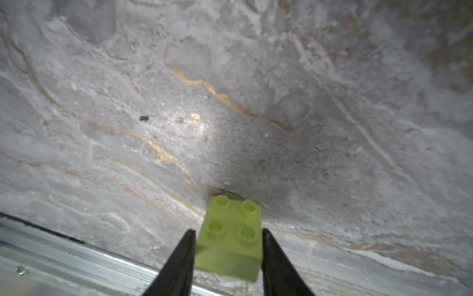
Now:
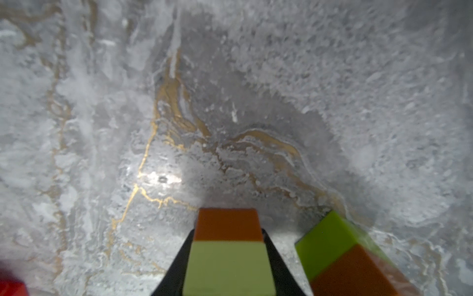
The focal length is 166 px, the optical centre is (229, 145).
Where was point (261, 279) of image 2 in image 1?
moved
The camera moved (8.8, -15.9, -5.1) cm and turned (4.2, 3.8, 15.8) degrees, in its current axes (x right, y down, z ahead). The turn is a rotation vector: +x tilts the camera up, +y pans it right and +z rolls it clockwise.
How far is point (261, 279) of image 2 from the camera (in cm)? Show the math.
Match in image 1: it moved, so can't triangulate
Depth by eye ≈ 6.1 cm
